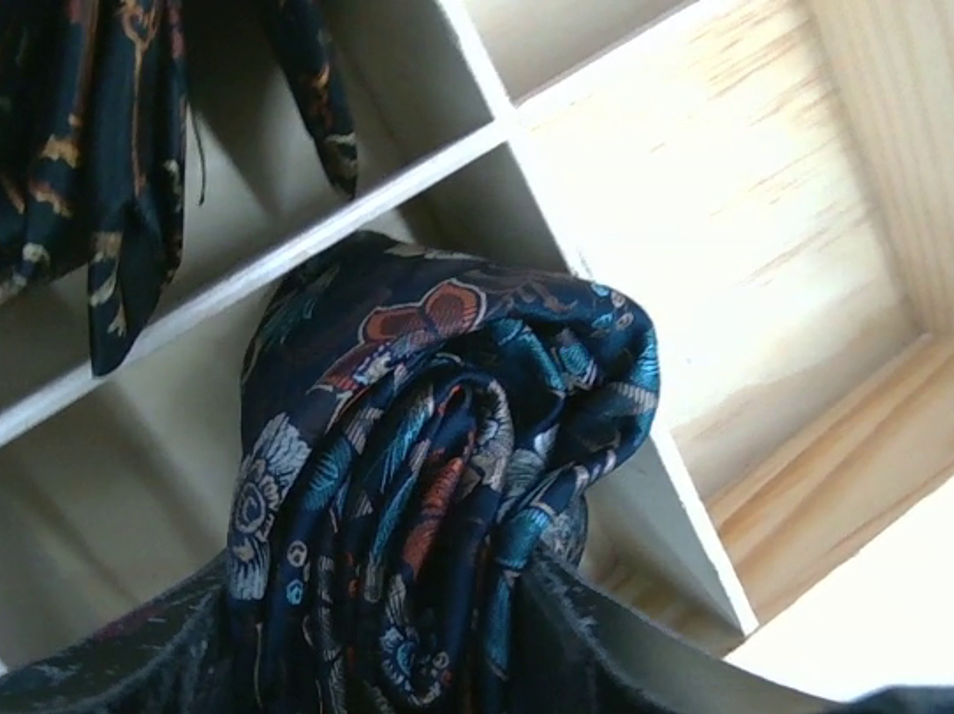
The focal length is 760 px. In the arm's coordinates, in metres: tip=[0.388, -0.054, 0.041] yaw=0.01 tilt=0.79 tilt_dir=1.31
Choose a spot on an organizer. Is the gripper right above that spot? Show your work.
Organizer: pixel (801, 166)
Where the gripper would land: (390, 532)
Gap right in the picture ≈ 0.112 m
Gap up in the picture ≈ 0.082 m
Picture right, in the arm's axes = (cos(yaw), sin(yaw)) = (cos(0.01), sin(0.01)) = (1.000, 0.010)
Picture up, in the arm's axes = (-sin(yaw), cos(yaw)) = (-0.010, 1.000)
Move = gap right × picture right + gap up × picture up = 0.112 × (1.000, 0.010) + 0.082 × (-0.010, 1.000) = (0.111, 0.083) m
Goal = tip + move = (0.388, -0.054) + (0.111, 0.083) = (0.499, 0.029) m
Distance to move = √(0.111² + 0.083²) = 0.139 m
Lined up (within 0.02 m)? 0.139 ≥ 0.02, so no
